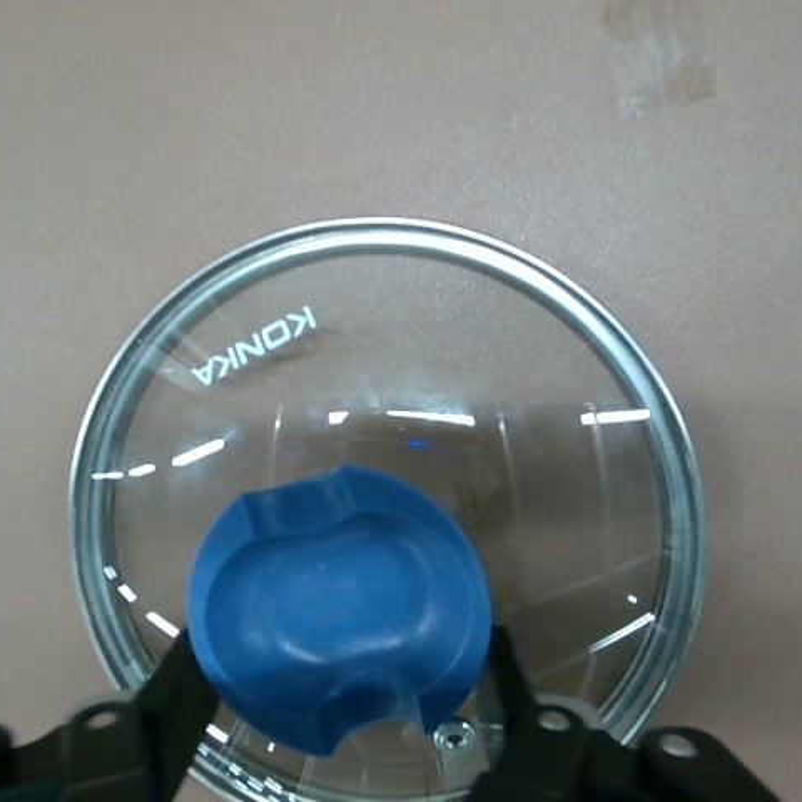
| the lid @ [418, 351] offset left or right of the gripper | 1.9 cm right. |
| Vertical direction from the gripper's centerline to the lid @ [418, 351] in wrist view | Up. |
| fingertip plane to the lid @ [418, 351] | 1.7 cm. |
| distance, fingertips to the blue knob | 4.1 cm. |
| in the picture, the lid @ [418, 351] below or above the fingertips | Above. |
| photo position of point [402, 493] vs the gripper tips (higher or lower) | Higher. |
